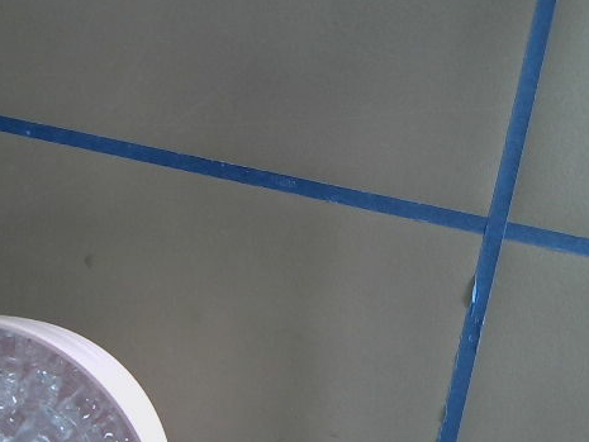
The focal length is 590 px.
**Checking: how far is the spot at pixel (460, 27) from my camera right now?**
~341 millimeters

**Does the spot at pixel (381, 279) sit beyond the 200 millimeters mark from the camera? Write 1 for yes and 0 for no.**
1

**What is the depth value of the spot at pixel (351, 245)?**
~350 millimeters

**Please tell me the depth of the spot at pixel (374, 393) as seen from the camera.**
~352 millimeters

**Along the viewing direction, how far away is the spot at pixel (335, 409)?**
~354 millimeters

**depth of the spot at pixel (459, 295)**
~347 millimeters

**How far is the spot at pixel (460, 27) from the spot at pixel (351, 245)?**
~142 millimeters

